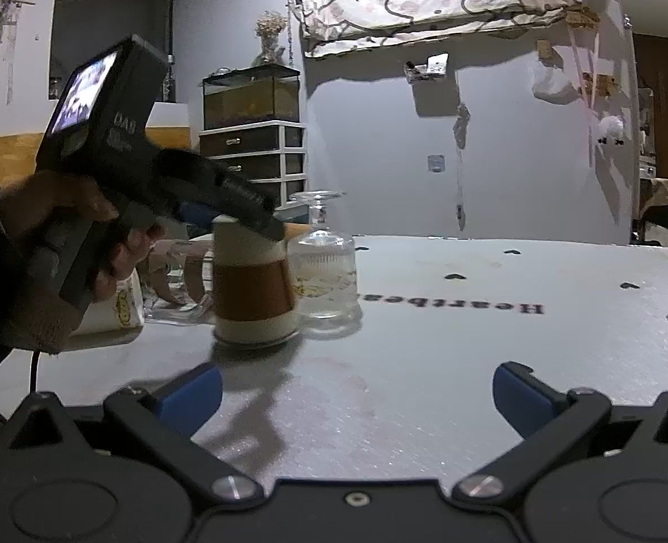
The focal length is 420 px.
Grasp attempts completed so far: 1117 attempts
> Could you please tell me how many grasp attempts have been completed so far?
So far, 1117 grasp attempts have been completed.
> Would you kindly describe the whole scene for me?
A hand on the left holds a dark handheld device with a lit screen, reaching toward a cream and brown cup beside some clear glassware. Two jaws with blue pads show at the bottom edge. In the background there is a pale wall with a patterned fabric hanging at the top, a drawer unit and a glass tank.
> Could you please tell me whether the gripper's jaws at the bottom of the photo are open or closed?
The gripper's jaws are open, with a wide gap between them.
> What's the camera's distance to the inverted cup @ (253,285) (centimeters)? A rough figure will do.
34cm
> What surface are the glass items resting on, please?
A white tabletop with printed lettering.
